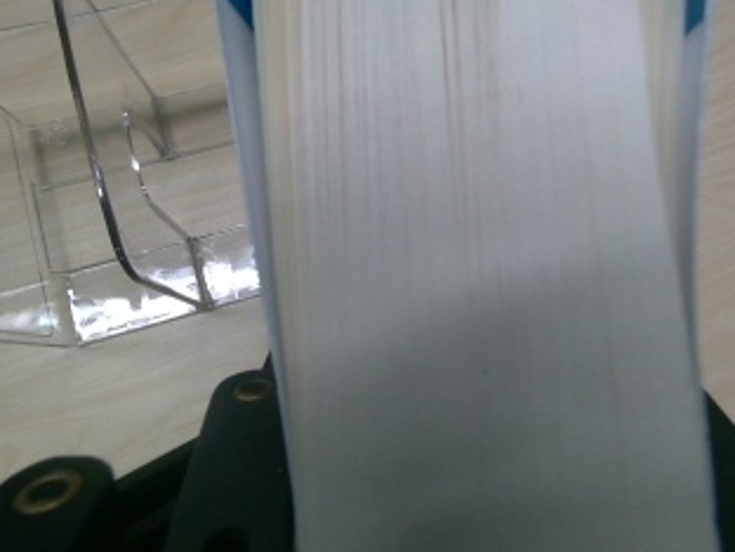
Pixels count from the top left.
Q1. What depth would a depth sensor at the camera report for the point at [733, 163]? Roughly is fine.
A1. 35 cm

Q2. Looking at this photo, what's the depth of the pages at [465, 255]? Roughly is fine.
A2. 6 cm

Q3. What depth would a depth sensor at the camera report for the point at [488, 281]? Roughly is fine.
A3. 6 cm

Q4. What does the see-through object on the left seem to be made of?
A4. It seems to be made of clear plastic, such as acrylic.

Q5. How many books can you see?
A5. One book.

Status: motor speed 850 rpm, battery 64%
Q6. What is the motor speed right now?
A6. 850 rpm

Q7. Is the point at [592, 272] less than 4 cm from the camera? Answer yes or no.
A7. No

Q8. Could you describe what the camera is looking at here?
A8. A thick book is seen edge-on, with its pale pages filling much of the view and bits of blue showing on its cover. To the left is a clear, shiny holder on a light wood-look surface. Black gripper parts show along the bottom.

